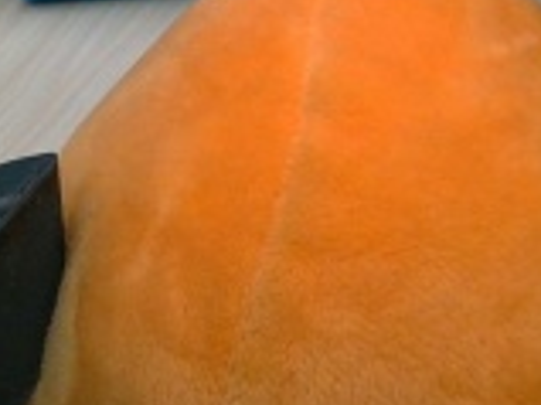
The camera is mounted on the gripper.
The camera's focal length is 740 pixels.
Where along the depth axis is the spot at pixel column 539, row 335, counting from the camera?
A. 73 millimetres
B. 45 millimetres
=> A
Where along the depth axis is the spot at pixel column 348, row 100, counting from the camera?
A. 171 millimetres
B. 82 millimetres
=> B
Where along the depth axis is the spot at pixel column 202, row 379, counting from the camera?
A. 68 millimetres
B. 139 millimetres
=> A
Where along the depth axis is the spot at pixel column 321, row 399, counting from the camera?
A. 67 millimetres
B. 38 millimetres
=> A
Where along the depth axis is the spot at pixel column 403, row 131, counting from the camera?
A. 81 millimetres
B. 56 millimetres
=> A
